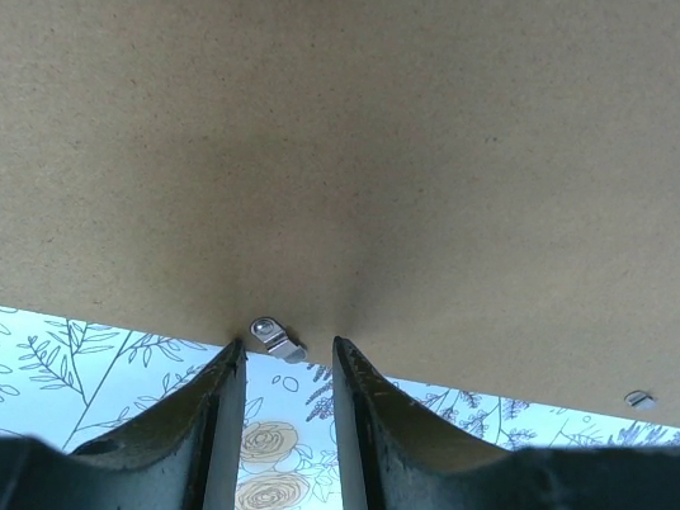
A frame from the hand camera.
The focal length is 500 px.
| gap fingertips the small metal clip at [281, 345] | 4 mm |
